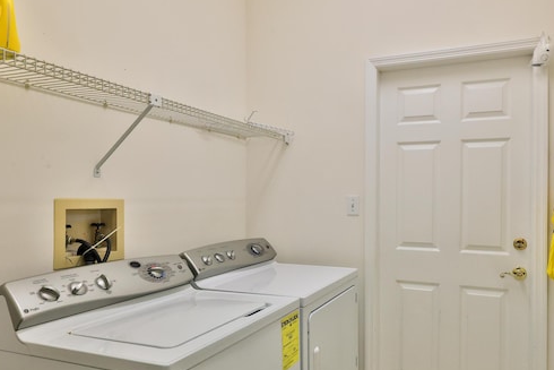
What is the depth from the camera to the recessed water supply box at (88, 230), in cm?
146.1
